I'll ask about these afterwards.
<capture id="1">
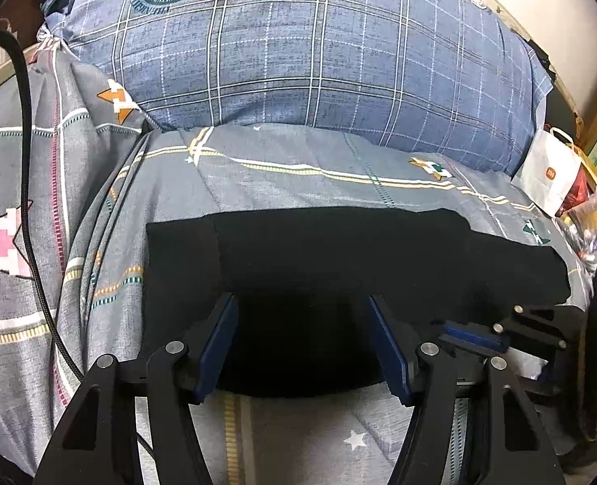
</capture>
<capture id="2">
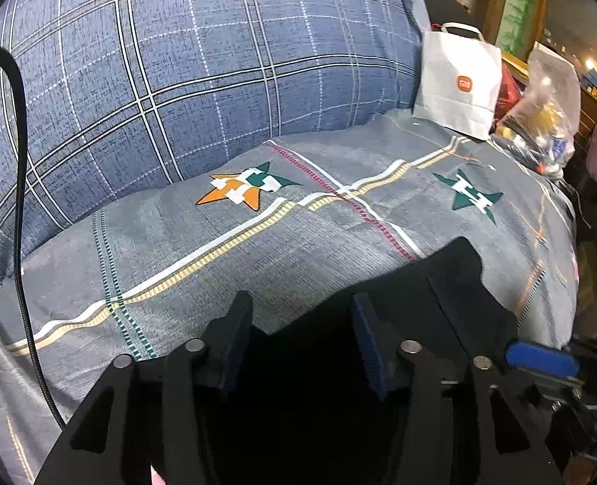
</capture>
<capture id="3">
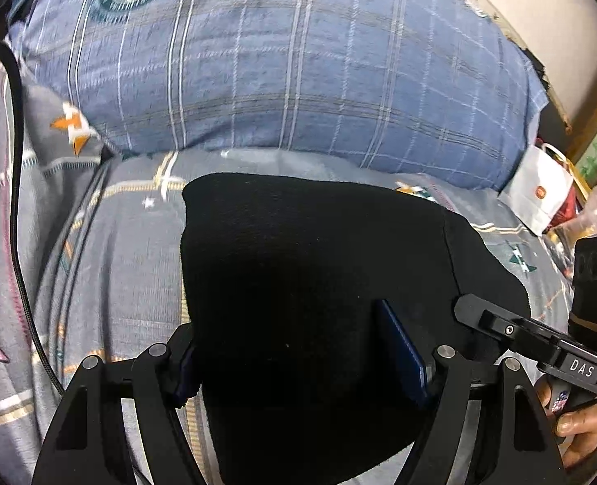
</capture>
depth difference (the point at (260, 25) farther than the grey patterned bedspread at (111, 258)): 5 cm
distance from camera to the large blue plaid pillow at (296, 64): 28 cm
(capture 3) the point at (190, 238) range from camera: 10 cm
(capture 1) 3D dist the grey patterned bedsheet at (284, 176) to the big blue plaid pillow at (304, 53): 22 cm
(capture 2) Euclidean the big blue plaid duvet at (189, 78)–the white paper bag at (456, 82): 48 cm
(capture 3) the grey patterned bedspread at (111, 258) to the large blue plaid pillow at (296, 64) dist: 32 cm
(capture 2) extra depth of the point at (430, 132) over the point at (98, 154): 18 cm
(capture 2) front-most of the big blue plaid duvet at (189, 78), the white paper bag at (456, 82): the big blue plaid duvet
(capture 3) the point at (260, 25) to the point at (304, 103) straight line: 13 cm
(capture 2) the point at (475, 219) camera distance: 23 cm
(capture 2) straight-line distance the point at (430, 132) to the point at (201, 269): 43 cm
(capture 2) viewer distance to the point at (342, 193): 24 cm
